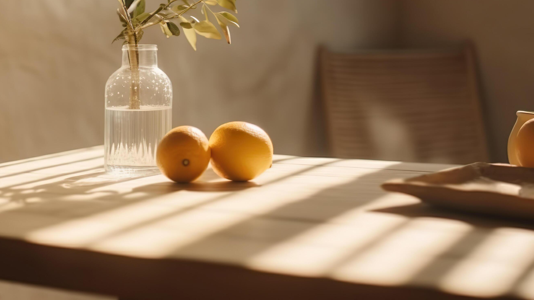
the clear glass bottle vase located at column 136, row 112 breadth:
8 centimeters
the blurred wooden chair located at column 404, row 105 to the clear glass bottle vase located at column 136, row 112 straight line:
142 centimeters
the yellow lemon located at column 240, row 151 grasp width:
8 centimeters
